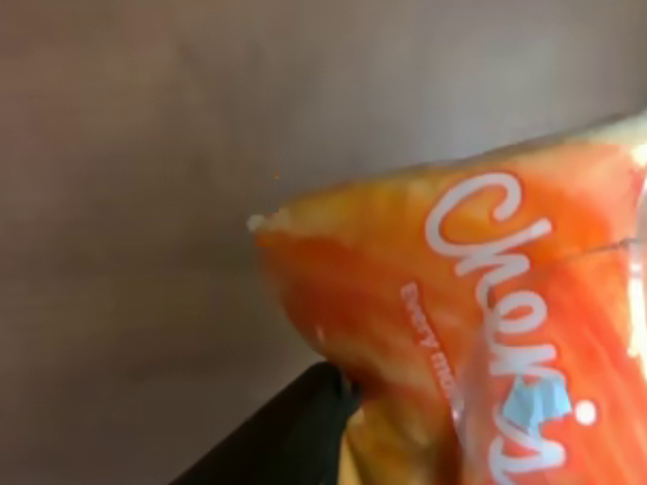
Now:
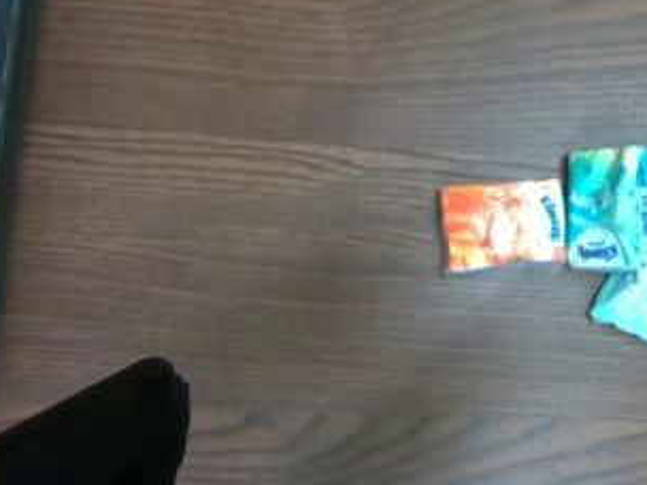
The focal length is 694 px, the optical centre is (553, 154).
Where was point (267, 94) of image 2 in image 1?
[133, 216]
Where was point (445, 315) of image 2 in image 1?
hidden
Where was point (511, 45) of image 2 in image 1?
[427, 111]
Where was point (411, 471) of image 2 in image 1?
out of view
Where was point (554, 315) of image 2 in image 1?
hidden
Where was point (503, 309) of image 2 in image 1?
hidden
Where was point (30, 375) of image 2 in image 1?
out of view
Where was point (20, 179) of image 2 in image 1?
out of view
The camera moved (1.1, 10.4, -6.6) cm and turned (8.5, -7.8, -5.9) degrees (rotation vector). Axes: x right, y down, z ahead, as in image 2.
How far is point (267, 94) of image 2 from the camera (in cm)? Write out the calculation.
Same point in image 1: (133, 216)
Lens distortion: small
With the camera's turn undone = (133, 216) rotated by (-8.5, 7.8, 5.9) degrees = (237, 277)
Shift in y = 277 − 94 = 183 px
Pixels from centre = 277 − 154 = 123 px
Depth = (focal length × move down − pixels from centre × move ahead) / shift = (694 × 10.4 − 123 × (-6.6)) / 183 = (7217.6 − (-811.8)) / 183 = 8029.4 / 183 = 43.9 cm
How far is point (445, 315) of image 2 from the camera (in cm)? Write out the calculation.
Same point in image 1: hidden, so can't triangulate
Depth by eye ≈ 43.2 cm
